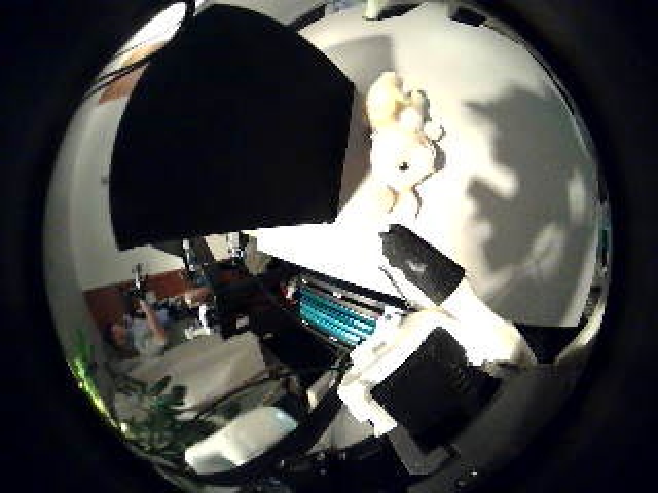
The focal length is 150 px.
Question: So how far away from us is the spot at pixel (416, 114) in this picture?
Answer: 12.4 centimetres

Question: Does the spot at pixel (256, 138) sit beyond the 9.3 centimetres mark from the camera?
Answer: yes

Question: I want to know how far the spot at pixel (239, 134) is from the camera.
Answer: 10.8 centimetres

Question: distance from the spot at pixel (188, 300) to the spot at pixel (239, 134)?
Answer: 84.1 centimetres

